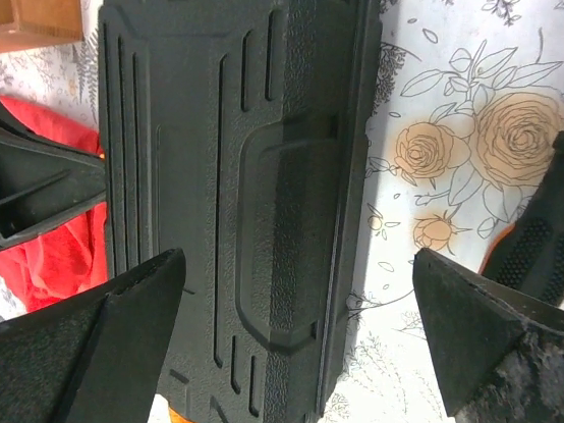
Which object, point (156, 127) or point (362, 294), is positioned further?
point (362, 294)

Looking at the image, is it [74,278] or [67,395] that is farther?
[74,278]

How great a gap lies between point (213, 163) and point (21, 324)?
10.3 centimetres

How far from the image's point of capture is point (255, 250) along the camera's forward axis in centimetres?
16.6

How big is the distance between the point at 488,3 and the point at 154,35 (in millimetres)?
143

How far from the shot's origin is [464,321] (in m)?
0.099

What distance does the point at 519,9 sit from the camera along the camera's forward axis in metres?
0.150

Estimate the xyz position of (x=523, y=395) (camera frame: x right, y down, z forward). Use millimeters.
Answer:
(46, 35, 73)

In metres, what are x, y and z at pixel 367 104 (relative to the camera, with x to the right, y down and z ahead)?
(0.038, -0.048, 0.177)

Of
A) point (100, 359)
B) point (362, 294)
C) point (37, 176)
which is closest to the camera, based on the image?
point (100, 359)

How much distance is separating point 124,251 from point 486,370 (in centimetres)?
19.4

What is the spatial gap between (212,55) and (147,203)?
85 mm

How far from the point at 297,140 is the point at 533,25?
0.336 feet

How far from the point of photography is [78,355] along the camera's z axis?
0.265ft

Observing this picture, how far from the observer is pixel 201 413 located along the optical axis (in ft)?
0.698

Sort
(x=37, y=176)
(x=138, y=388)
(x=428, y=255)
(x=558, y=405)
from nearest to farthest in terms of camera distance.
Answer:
(x=558, y=405), (x=138, y=388), (x=428, y=255), (x=37, y=176)

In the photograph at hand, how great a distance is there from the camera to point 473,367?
0.094 m

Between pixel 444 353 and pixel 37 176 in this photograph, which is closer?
pixel 444 353

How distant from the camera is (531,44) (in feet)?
0.490

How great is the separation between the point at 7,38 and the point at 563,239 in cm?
40.6

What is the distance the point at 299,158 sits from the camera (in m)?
0.150

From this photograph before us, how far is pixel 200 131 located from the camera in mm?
172

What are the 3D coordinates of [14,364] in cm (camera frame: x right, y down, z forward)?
(-4.1, 2.4, 6.3)
